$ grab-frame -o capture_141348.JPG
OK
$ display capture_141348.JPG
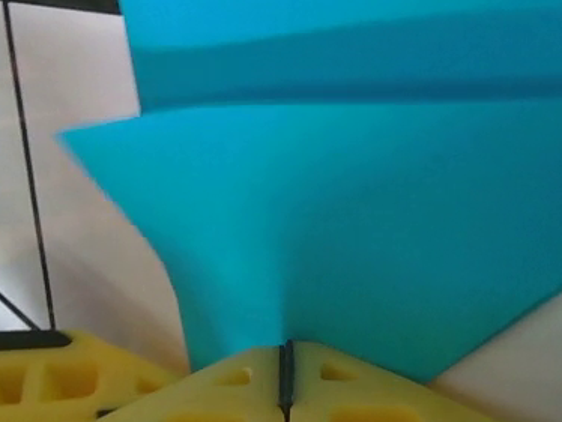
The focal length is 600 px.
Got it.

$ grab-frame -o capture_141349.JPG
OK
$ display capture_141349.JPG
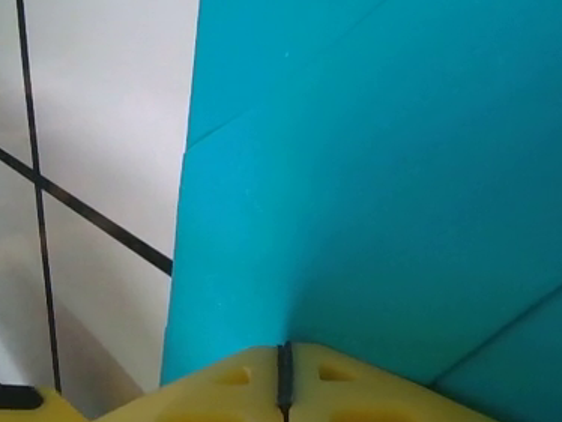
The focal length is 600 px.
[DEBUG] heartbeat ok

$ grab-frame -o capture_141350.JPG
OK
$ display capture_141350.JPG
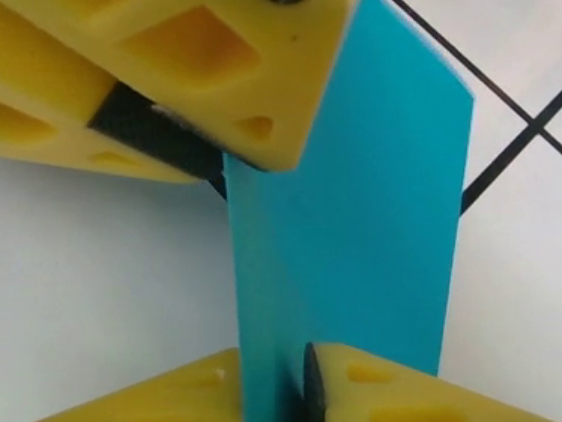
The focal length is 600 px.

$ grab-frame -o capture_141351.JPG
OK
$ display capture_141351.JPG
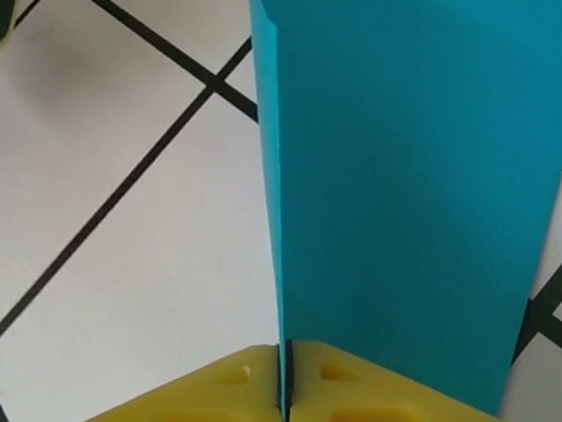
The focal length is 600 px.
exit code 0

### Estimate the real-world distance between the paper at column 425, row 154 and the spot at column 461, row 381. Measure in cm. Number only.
4.7

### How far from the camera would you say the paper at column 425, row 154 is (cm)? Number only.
12.8

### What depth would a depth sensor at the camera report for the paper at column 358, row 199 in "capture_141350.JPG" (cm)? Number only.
13.6

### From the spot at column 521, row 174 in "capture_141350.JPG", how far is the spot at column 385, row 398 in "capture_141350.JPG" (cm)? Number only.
11.9

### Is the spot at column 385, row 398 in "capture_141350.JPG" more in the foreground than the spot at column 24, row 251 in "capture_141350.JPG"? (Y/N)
Y.

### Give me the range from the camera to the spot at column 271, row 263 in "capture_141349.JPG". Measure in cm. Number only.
9.4

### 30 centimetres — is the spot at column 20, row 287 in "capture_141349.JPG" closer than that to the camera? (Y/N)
Y.

